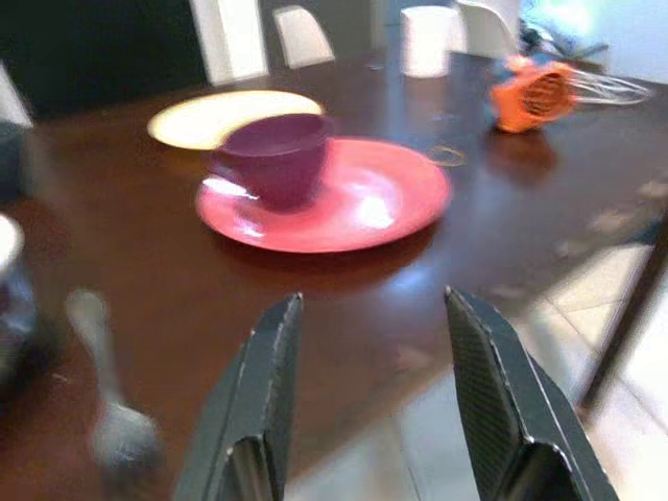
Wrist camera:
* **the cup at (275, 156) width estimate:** 8.8 centimetres
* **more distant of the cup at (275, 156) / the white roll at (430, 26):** the white roll
